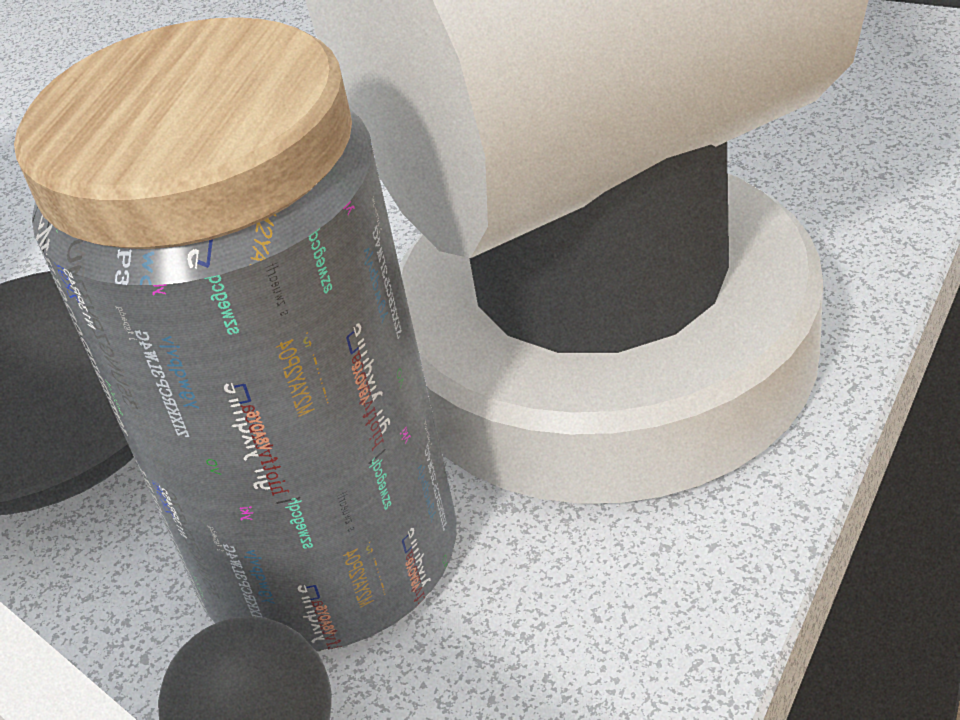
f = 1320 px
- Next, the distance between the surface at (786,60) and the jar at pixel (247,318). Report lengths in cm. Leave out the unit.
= 14.2
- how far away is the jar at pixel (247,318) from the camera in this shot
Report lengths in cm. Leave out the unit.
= 26.3
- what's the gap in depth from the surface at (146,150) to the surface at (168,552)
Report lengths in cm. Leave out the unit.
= 12.0
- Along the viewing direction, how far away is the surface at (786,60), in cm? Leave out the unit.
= 31.1
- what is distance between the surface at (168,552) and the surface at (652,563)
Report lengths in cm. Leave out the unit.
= 13.6
